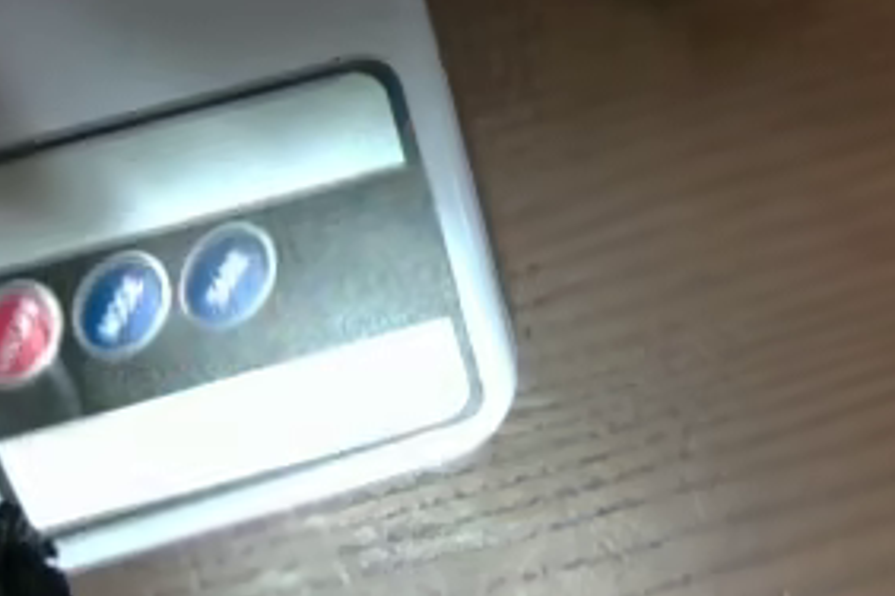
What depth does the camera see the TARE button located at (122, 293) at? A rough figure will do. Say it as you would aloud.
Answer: Thirteen centimetres.
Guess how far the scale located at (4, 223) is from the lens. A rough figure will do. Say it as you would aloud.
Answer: Thirteen centimetres.
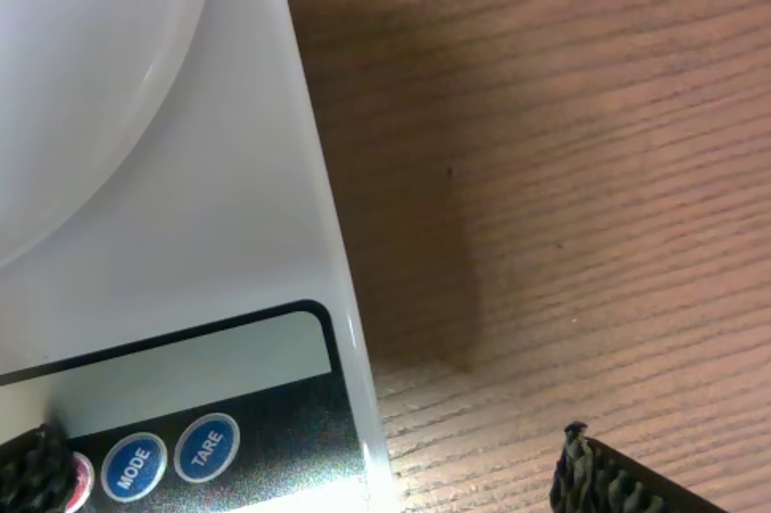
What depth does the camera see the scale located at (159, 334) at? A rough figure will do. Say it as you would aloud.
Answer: Nine centimetres.
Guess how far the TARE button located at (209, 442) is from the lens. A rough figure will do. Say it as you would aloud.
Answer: Ten centimetres.
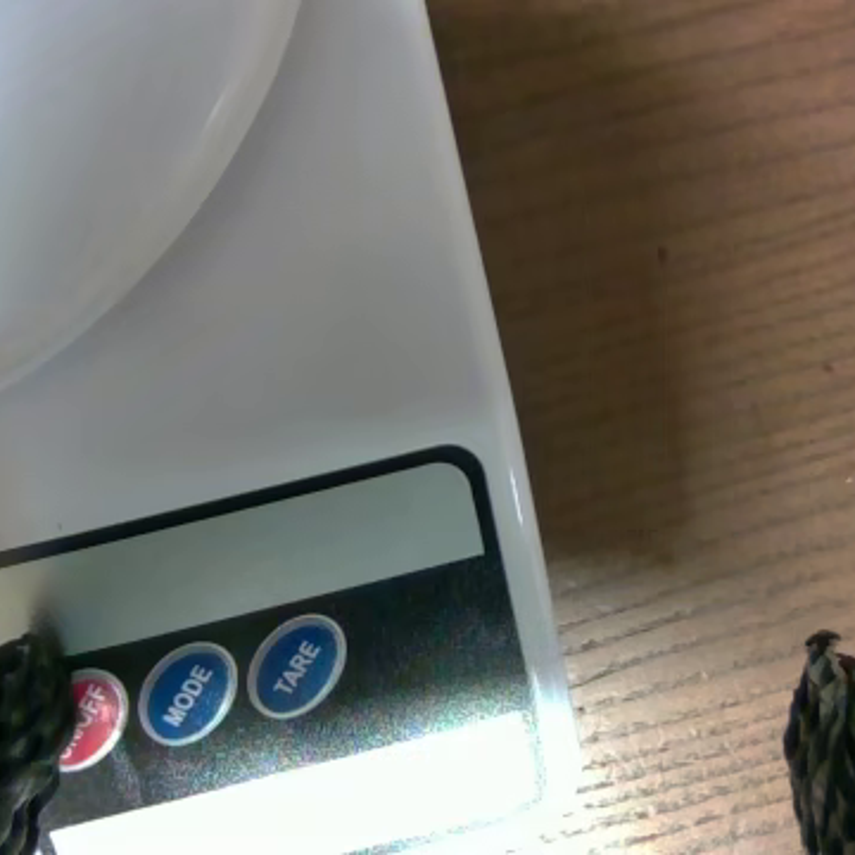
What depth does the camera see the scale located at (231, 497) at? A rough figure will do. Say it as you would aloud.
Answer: Nine centimetres.
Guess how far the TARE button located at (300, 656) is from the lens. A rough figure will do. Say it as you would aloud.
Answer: Ten centimetres.
